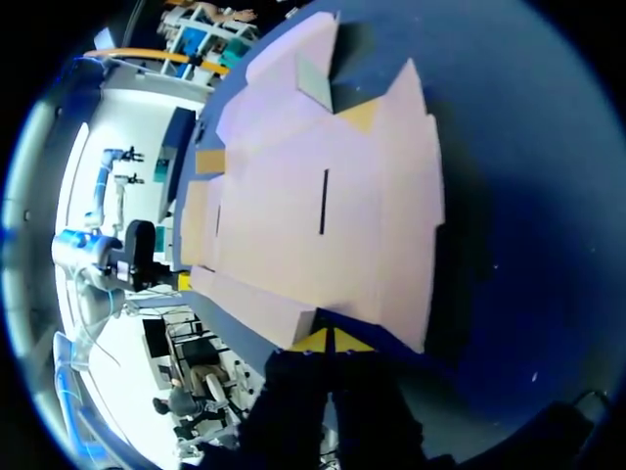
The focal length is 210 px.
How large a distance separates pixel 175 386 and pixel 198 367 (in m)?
0.466

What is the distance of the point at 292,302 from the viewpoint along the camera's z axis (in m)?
0.145

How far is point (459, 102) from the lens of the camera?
72 mm

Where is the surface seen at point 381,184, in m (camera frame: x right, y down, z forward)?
(0.030, -0.036, 0.105)

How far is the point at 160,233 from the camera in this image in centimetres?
198.0

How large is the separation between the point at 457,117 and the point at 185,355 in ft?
9.105

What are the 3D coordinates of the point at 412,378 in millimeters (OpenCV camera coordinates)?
(46, 69, 89)

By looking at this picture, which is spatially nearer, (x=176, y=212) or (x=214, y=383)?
(x=176, y=212)

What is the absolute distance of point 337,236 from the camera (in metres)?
0.123

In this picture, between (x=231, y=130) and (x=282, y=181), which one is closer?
(x=282, y=181)

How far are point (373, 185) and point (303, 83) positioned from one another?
7.8 cm

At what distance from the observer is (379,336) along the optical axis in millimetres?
103

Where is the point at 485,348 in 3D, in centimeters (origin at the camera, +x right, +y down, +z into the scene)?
(7.4, 4.5, 6.7)

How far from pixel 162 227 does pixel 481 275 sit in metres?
2.931

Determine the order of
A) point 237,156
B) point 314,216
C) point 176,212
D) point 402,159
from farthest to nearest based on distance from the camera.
point 176,212 → point 237,156 → point 314,216 → point 402,159

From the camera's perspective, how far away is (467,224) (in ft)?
0.252

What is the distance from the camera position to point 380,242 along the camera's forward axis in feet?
0.344

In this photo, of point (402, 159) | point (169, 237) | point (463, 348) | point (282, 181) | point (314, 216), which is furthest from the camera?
point (169, 237)

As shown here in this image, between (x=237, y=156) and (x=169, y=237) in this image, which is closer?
(x=237, y=156)

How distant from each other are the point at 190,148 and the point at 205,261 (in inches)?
21.56

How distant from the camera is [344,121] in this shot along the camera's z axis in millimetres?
121

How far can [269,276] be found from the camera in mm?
167

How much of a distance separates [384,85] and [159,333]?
2086mm
